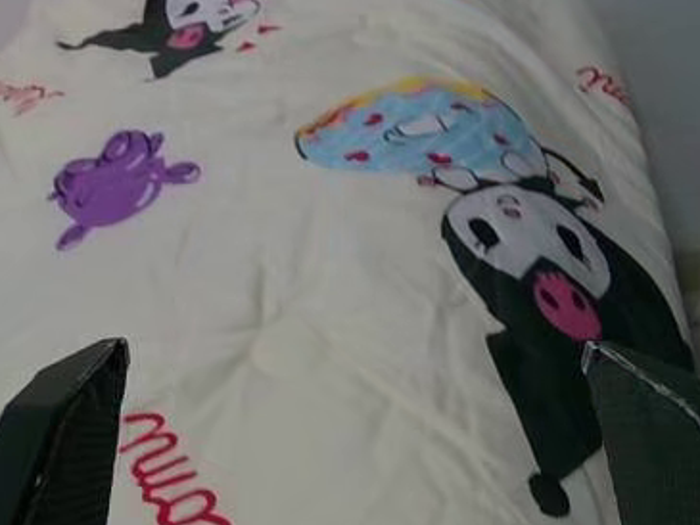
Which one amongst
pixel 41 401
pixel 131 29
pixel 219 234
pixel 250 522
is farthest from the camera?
pixel 131 29

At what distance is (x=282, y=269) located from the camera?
37.4 cm

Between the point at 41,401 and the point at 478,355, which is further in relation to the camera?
the point at 478,355

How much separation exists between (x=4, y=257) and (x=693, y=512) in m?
0.43

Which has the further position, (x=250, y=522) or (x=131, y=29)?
(x=131, y=29)

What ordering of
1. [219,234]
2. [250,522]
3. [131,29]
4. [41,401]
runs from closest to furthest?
[41,401]
[250,522]
[219,234]
[131,29]

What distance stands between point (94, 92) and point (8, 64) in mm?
183

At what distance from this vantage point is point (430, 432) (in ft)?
0.96

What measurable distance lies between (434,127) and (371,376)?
190 mm

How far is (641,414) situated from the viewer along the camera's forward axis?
0.10 meters

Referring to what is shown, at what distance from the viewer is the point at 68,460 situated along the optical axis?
81 mm

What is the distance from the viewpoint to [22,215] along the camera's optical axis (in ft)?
1.58

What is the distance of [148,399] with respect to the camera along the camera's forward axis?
1.067ft

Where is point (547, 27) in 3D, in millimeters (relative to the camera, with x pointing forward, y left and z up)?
(631, -155, 186)

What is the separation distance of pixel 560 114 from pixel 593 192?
0.295 ft

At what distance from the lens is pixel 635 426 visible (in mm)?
100

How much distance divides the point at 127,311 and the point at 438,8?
1.221ft

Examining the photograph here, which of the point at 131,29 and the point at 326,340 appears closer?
the point at 326,340

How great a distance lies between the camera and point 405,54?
1.815 ft

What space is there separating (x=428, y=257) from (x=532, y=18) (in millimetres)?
348

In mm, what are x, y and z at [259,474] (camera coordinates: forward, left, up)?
(286, 34, -78)

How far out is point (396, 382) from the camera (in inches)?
12.28

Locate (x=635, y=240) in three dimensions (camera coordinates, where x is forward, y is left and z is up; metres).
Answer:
(0.447, -0.158, 0.012)
